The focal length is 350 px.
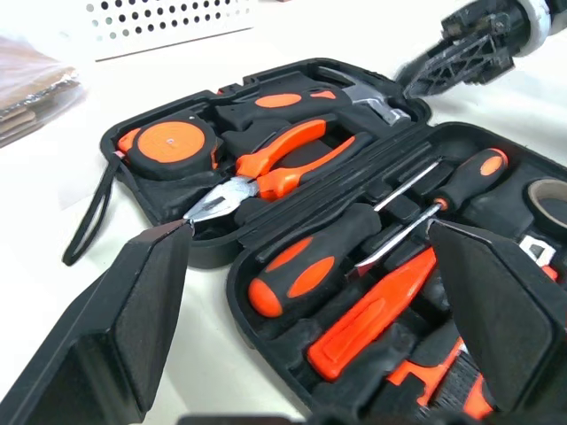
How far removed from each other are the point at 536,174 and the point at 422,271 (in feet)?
0.452

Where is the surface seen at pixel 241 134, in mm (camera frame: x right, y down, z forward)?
(-31, -58, 251)

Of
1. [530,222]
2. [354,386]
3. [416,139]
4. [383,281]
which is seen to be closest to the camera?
[354,386]

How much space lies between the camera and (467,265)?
0.083 meters

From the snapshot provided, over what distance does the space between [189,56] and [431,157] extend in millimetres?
287

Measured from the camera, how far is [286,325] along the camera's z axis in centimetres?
16.6

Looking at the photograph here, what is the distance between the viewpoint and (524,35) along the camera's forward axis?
0.267 metres

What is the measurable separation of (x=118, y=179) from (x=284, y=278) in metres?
0.128

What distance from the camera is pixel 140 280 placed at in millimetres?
68

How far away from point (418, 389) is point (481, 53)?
25.9 cm

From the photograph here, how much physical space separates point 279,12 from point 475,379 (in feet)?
1.719

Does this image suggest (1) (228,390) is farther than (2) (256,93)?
No

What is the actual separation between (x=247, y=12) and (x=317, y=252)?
38.9cm

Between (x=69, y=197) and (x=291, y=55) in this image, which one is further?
(x=291, y=55)

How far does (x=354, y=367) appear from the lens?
0.150m

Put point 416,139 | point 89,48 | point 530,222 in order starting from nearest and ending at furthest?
point 530,222 → point 416,139 → point 89,48

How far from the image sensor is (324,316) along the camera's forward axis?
169 millimetres

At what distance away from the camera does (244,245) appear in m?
0.182

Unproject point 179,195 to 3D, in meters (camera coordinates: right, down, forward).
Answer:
(-0.062, -0.011, 0.207)

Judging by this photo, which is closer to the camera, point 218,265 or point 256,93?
point 218,265

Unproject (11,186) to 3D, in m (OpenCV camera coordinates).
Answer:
(-0.183, -0.019, 0.229)

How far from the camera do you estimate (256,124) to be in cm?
25.9

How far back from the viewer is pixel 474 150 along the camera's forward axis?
27.4 cm
